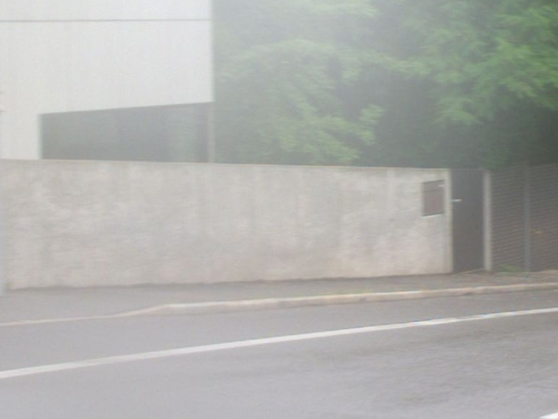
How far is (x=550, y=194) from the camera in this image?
39.0 meters

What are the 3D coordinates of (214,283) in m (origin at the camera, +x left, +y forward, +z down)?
(0.74, 29.07, 0.85)

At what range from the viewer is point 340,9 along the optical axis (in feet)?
115

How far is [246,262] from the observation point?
1175 inches

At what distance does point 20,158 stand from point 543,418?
947 cm

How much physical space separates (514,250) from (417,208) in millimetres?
3683

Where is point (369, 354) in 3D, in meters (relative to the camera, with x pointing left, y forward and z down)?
(-0.76, 21.37, 1.22)

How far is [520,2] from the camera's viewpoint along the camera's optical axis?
3754 cm

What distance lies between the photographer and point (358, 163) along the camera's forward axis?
36.1 metres

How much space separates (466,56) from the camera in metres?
37.2

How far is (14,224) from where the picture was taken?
2465 cm

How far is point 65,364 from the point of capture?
767 inches

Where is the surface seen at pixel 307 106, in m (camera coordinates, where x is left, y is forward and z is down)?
(-0.42, 36.03, -1.46)

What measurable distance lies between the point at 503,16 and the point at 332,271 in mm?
7792

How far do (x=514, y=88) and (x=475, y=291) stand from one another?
5631 millimetres

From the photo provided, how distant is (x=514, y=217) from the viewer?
37.5m
